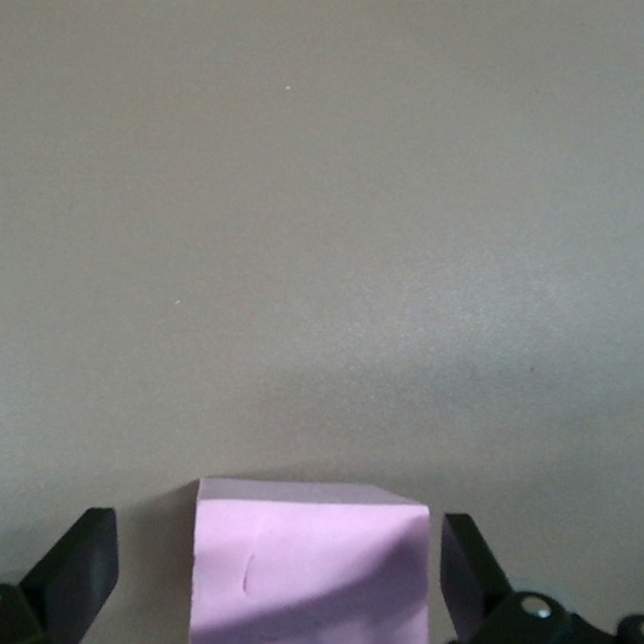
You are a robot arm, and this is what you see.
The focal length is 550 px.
Give the lateral move that would center the gripper on the pink matte foam cube. Use inches. -> right: 0.4 in
How far does the pink matte foam cube lie from the point of view of this shot (inches)? -> about 5.6 in
